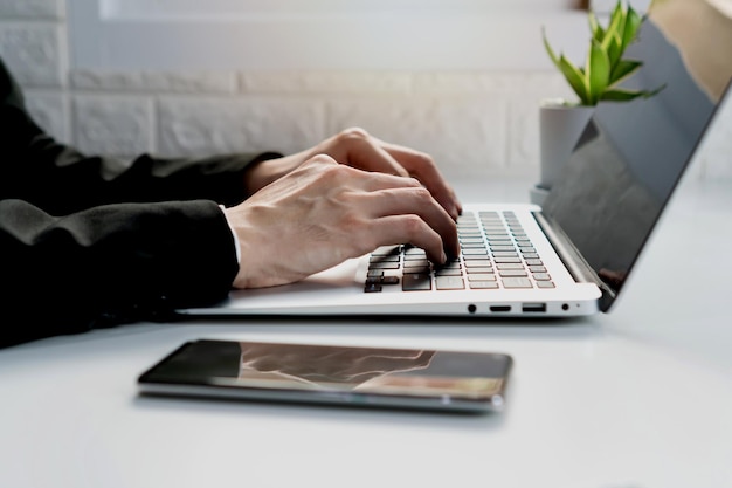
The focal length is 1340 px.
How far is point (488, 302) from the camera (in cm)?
68.1
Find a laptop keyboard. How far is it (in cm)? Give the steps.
Location: (474, 263)
Endpoints: (366, 275), (534, 252)
Size in the image = √((534 - 366)² + (275 - 252)²) = 170 px
Real size ≈ 9.6 cm
Distance = focal length × real size / size in the image = 1340 × 9.6 / 170 = 75.7 cm
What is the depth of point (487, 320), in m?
0.695
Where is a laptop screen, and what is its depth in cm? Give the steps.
Location: (629, 162)
Endpoints: (601, 307), (676, 49)
Size in the image = √((676 - 601)² + (307 - 49)²) = 269 px
Real size ≈ 15.6 cm
Distance = focal length × real size / size in the image = 1340 × 15.6 / 269 = 77.7 cm
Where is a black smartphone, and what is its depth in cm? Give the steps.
Location: (335, 375)
Endpoints: (145, 371), (506, 382)
Size in the image = √((506 - 145)² + (382 - 371)²) = 361 px
Real size ≈ 15.7 cm
Distance = focal length × real size / size in the image = 1340 × 15.7 / 361 = 58.3 cm
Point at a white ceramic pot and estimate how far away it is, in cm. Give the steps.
Location: (558, 139)
Endpoints: (538, 203), (568, 104)
Size in the image = √((568 - 538)² + (203 - 104)²) = 103 px
Real size ≈ 7.7 cm
Distance = focal length × real size / size in the image = 1340 × 7.7 / 103 = 100.2 cm
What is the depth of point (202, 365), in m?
0.597
